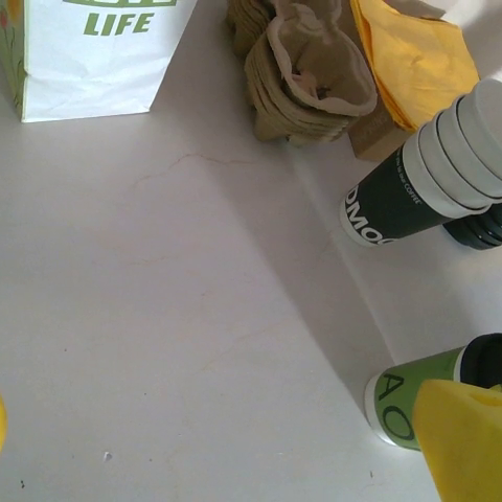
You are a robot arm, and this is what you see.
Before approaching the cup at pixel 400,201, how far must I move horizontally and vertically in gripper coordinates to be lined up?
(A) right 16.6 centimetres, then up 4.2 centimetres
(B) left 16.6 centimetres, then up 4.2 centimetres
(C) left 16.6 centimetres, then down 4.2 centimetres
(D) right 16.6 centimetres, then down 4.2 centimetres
D
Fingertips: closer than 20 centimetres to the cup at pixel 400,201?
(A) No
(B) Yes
A
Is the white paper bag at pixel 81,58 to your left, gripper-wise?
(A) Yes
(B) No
A
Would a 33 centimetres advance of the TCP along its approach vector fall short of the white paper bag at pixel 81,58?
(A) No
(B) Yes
A
